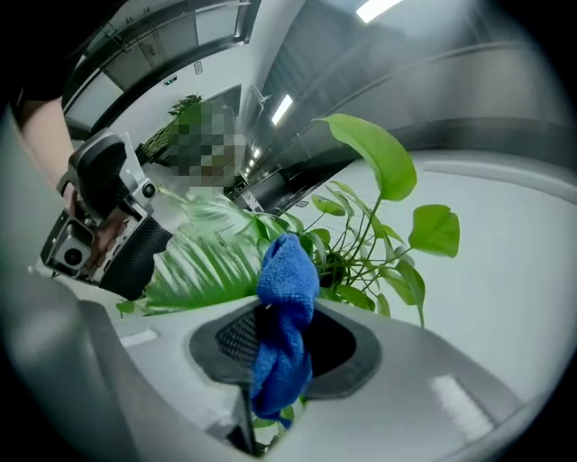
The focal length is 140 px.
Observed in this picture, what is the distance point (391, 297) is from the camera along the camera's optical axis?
1.458 feet

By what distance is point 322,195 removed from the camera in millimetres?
1683

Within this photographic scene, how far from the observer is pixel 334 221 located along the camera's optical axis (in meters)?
1.092

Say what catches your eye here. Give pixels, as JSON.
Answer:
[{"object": "potted plant", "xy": [361, 244]}]

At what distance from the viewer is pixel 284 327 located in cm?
7.9

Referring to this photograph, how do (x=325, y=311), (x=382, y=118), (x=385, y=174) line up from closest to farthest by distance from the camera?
(x=325, y=311)
(x=385, y=174)
(x=382, y=118)

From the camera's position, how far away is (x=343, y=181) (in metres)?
1.676

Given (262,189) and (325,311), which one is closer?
(325,311)

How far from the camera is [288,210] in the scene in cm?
193.3

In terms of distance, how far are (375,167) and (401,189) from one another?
50mm

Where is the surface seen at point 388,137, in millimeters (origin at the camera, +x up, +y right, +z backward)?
(96, 102, -106)

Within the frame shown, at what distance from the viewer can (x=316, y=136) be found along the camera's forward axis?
2.267 metres

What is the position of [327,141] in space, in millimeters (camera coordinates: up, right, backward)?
(1602, 684, -2137)

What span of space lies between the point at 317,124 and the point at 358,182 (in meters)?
1.465

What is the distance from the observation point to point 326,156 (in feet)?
8.774

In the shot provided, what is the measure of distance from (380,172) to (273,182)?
3.702 m

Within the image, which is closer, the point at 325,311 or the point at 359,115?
the point at 325,311

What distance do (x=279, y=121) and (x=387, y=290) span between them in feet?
12.812
